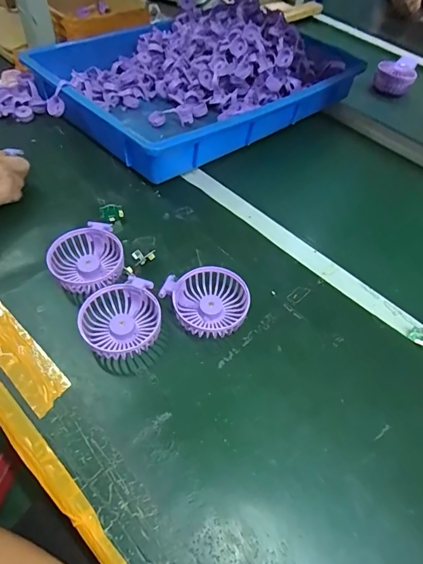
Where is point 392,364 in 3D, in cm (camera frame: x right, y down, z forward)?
(21.3, 9.9, 44.6)

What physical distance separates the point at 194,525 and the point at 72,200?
18.53 inches

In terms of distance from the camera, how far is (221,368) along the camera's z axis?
0.436m

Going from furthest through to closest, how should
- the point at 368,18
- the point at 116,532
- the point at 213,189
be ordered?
the point at 368,18 → the point at 213,189 → the point at 116,532

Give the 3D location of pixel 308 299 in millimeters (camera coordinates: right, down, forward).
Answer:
(126, 24, 503)

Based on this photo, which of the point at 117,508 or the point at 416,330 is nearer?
the point at 117,508

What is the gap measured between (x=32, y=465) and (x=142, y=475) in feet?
0.351

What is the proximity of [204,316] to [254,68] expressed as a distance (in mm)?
507

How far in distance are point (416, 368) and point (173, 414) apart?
0.285 metres

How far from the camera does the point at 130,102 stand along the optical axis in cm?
75.8

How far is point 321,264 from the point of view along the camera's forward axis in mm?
547

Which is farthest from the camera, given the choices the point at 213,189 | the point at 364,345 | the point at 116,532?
the point at 213,189

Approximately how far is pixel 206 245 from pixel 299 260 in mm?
131

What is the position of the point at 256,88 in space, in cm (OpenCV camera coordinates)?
(8.3, -34.9, 75.7)

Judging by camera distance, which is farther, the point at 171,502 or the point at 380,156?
the point at 380,156

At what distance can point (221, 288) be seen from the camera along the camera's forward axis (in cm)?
49.7

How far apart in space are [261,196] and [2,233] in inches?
20.33

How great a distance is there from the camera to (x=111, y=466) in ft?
1.196

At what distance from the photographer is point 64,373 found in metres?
0.425

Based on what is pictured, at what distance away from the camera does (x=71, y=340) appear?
0.456 metres

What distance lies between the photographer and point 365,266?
0.842 m

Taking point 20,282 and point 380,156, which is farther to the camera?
point 380,156

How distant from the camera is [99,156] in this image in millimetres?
663
